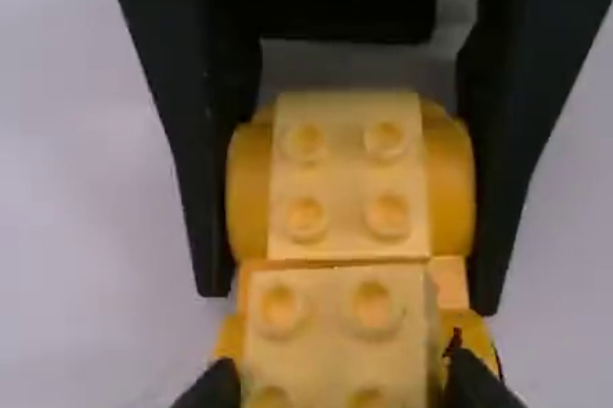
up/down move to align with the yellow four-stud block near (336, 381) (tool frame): Up 8 millimetres.
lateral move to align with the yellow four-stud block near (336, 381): Left 1 millimetre.
